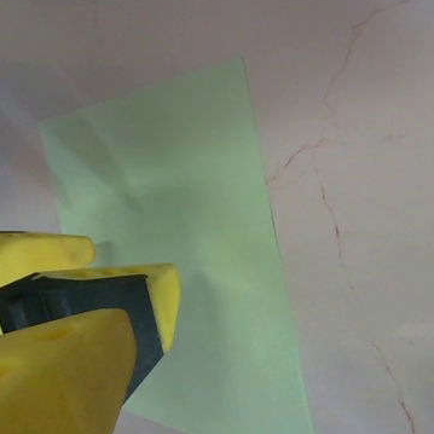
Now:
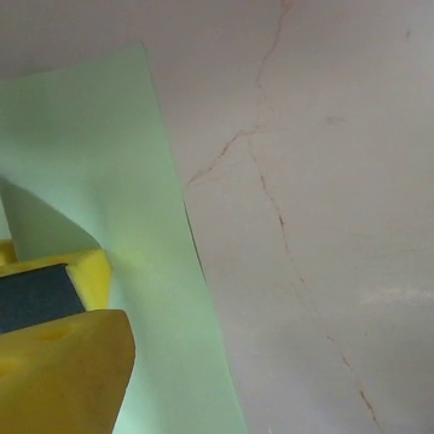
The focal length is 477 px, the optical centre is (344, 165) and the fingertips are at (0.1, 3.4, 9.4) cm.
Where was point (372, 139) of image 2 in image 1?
[429, 157]
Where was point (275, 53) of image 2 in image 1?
[343, 75]
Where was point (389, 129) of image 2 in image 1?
out of view
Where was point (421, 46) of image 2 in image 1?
out of view
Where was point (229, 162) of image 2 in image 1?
[292, 173]
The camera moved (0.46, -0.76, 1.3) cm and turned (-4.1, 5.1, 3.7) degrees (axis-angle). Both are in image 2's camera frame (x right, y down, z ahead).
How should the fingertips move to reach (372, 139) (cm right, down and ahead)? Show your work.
Same point in image 1: (429, 157)
Lens distortion: small
Without the rotation = (429, 157) rotated by (4.1, -5.1, -3.7) degrees = (384, 119)
Disparity in y = 119 - 139 = -20 px
Pixels from centre = 119 - 165 = -46 px
Depth = (focal length * move down - pixels from centre * move ahead) / disparity = (477 * (-0.76) - (-46) * 1.3) / (-20) = (-362.52 - (-59.8)) / (-20) = -302.72 / (-20) = 15.1 cm
Right of the camera = (x - centre x) * depth / focal length = (372 - 344) * 15.1 / 477 = 0.9 cm
Down from the camera = (y - centre y) * depth / focal length = (139 - 165) * 15.1 / 477 = -0.8 cm
Offset = (right, down, depth) - fingertips = (0.9, -0.8, 15.1) - (0.1, 3.4, 9.4) = (0.8, -4.2, 5.7) cm
Between the fingers? no
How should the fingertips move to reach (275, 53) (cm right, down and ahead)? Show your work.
Same point in image 1: (343, 75)
Lens distortion: small
Without the rotation = (343, 75) rotated by (4.1, -5.1, -3.7) degrees = (293, 40)
Disparity in x = 293 - 275 = 18 px
Pixels from centre = 293 - 344 = -51 px
Depth = (focal length * move right - pixels from centre * move ahead) / disparity = (477 * 0.46 - (-51) * 1.3) / 18 = (219.42 - (-66.3)) / 18 = 285.72 / 18 = 15.9 cm
Right of the camera = (x - centre x) * depth / focal length = (275 - 344) * 15.9 / 477 = -2.3 cm
Down from the camera = (y - centre y) * depth / focal length = (53 - 165) * 15.9 / 477 = -3.7 cm
Offset = (right, down, depth) - fingertips = (-2.3, -3.7, 15.9) - (0.1, 3.4, 9.4) = (-2.4, -7.1, 6.5) cm
Between the fingers? no
